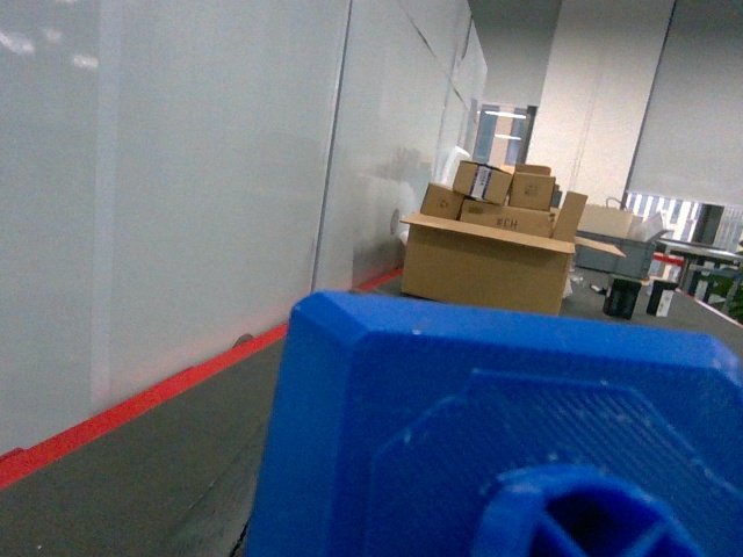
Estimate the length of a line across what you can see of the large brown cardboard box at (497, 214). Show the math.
Physical size: about 27.1 cm
Edge pixels: (462, 208), (552, 225)
Apparent size = sqrt((552 - 462)^2 + (225 - 208)^2) = 92 px
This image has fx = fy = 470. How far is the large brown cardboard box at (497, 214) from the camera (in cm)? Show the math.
Distance from the camera = focal length * physical size / apparent size = 470 * 27.1 / 92 = 138.4 cm
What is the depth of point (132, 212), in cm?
62.5
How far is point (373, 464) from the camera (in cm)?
6.8
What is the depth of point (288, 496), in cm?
8.3
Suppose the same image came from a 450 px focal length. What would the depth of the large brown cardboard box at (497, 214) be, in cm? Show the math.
Distance from the camera = focal length * physical size / apparent size = 450 * 27.1 / 92 = 132.6 cm
